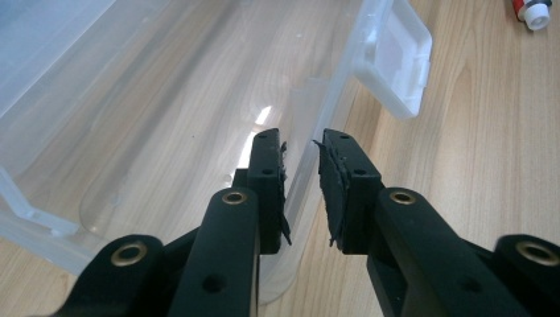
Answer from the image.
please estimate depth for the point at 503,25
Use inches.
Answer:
10.0in
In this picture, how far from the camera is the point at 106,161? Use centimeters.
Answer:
23.8cm
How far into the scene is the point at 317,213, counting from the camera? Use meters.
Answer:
0.194m
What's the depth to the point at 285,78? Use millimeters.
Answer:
257mm
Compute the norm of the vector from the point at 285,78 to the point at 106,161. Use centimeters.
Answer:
16.9cm
